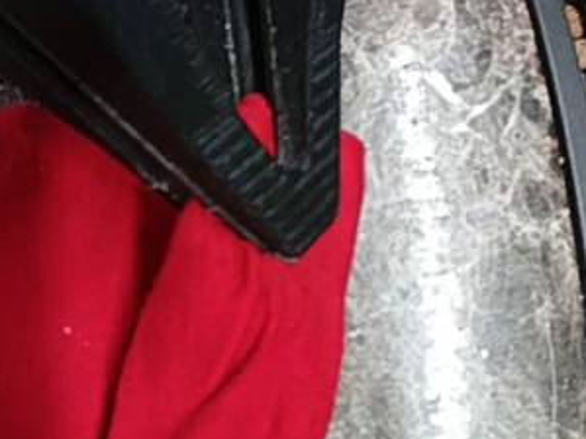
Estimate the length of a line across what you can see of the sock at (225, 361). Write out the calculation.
True size ≈ 3.4 cm
Edge pixels: (133, 340), (336, 386)
Size in pixels = √((336 - 133)² + (386 - 340)²) = 208 px
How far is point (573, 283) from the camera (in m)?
0.13
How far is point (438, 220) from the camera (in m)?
0.14
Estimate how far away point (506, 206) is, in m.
0.14
